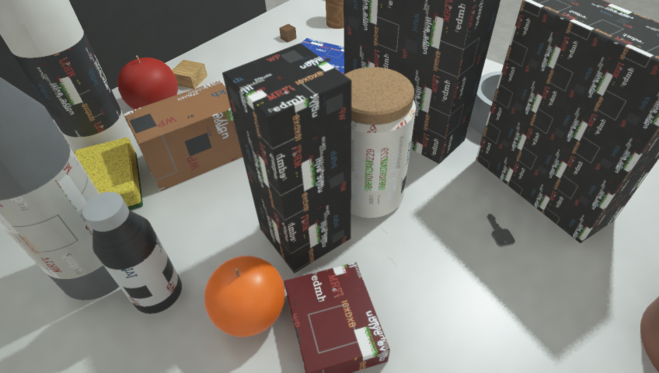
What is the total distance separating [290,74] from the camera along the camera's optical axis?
330 millimetres

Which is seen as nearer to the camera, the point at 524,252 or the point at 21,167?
the point at 21,167

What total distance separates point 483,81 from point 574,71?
203 mm

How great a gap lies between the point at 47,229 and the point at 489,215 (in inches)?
16.78

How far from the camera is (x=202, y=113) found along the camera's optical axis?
50.2 centimetres

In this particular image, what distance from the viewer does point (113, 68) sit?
80.8 cm

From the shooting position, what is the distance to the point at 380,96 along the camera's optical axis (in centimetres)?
39.5

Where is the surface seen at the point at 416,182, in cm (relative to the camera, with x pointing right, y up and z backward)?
(10.5, 0.5, -52.4)

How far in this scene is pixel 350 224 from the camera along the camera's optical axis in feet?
1.47

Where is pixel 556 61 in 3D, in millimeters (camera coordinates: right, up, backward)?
(205, 114, -394)

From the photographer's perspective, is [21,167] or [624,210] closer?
[21,167]

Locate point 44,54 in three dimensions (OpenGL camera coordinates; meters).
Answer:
(-0.301, 0.139, -0.460)

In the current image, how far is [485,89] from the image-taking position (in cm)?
60.0

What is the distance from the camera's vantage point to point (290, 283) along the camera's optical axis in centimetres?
40.4

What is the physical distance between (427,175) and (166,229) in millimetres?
311

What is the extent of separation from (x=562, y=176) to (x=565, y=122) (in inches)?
2.36

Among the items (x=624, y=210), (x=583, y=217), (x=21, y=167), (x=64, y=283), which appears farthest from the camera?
(x=624, y=210)

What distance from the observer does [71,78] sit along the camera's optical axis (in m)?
0.49

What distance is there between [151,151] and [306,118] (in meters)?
0.25

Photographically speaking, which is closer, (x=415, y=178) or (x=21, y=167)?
(x=21, y=167)

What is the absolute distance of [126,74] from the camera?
0.58 m

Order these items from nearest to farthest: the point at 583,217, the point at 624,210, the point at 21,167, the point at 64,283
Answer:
the point at 21,167 → the point at 64,283 → the point at 583,217 → the point at 624,210

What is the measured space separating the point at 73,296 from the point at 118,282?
0.09 metres
